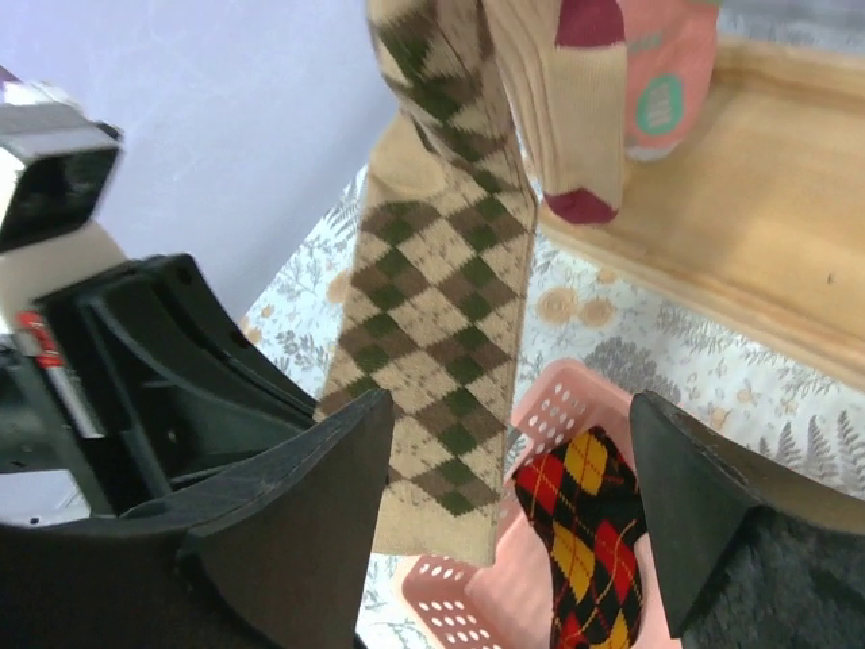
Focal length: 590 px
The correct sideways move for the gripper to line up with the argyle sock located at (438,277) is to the left.
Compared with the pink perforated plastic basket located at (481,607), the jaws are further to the right in the image.
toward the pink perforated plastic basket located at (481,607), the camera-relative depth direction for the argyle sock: farther
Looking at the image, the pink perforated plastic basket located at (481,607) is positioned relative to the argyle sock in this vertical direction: down.
